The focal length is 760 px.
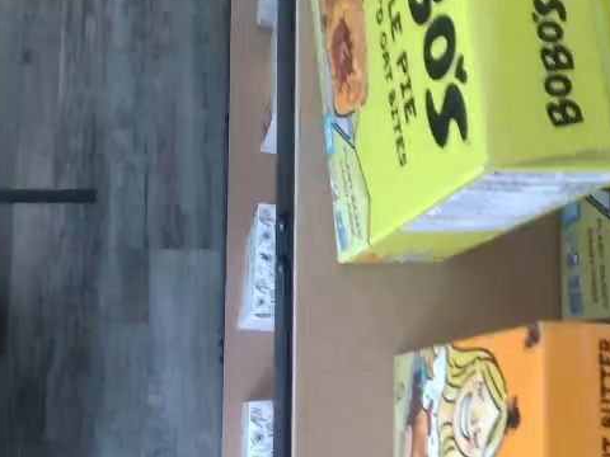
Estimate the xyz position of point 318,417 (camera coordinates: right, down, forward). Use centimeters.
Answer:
(0.6, 8.1, 32.5)

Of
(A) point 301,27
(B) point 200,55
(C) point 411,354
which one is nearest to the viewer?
(C) point 411,354

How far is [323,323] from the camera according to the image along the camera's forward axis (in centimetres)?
33.5

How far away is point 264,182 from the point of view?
1.035m

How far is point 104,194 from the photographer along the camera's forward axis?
41.99 inches

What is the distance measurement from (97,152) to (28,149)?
8.8 centimetres

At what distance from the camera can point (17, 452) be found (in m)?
0.975

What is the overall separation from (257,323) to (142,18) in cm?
51.3

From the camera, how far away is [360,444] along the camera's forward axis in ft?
1.066

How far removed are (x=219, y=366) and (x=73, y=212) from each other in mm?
285

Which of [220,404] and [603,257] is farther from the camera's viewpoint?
[220,404]

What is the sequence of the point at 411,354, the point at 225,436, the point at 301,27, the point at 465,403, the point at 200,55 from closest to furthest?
1. the point at 465,403
2. the point at 411,354
3. the point at 301,27
4. the point at 225,436
5. the point at 200,55

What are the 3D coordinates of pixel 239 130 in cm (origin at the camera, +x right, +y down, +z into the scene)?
(-8.8, -13.3, 105.0)

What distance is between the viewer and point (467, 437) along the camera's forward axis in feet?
0.760

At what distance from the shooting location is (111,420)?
100.0 centimetres

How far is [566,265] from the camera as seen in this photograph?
1.145 feet

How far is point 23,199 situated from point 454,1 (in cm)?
93.5

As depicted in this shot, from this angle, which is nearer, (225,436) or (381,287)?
(381,287)

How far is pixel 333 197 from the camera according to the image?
0.338 metres

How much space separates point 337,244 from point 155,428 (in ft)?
2.446

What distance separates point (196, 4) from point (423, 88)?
3.210 ft

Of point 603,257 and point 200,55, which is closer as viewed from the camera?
point 603,257

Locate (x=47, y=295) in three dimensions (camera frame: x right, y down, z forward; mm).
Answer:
(-337, 88, 1025)
